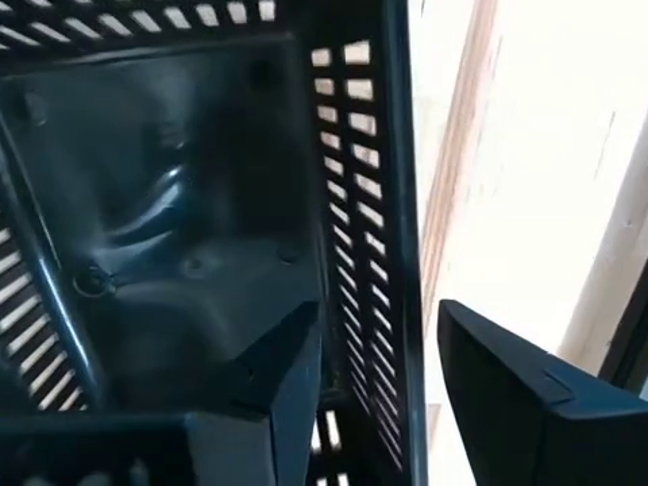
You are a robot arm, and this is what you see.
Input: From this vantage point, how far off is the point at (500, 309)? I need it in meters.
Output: 0.164 m.
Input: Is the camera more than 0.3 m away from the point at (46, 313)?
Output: Nope.
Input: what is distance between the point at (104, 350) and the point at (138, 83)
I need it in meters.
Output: 0.096 m.
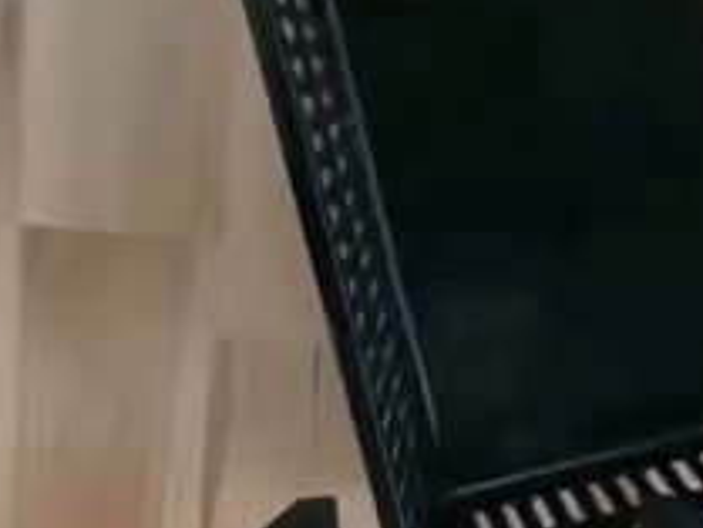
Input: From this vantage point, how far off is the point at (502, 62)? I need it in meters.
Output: 0.245 m.
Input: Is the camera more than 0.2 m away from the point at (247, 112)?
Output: Yep.
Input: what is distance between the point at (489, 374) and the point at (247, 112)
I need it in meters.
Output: 0.082 m.
